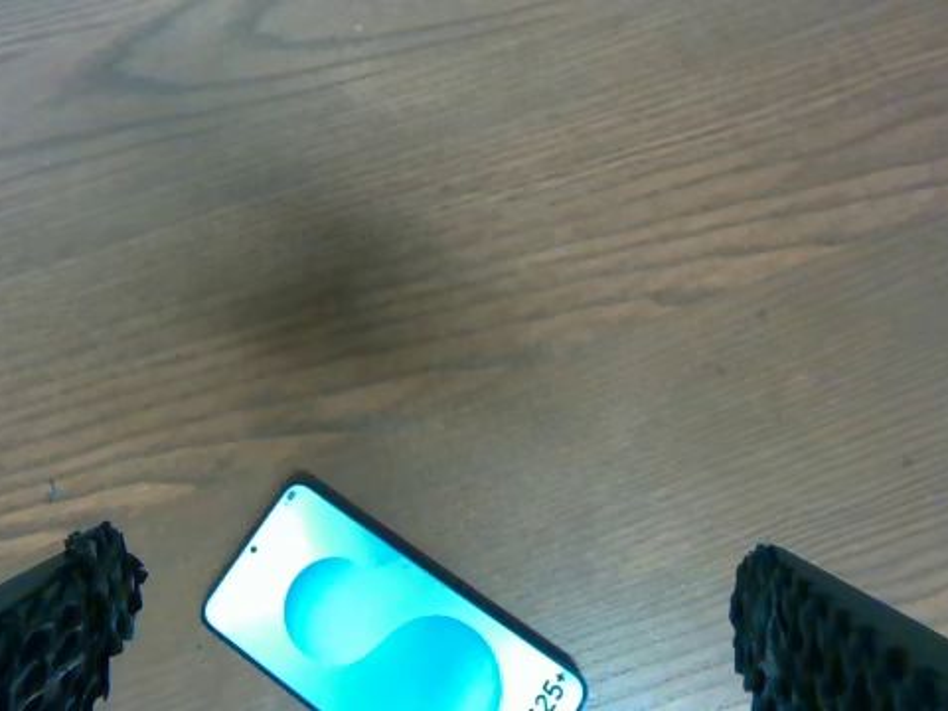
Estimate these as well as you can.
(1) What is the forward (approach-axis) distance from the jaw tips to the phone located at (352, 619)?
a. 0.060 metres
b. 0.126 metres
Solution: b
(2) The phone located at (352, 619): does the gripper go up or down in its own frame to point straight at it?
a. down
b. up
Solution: a
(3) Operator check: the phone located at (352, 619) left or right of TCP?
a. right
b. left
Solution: b
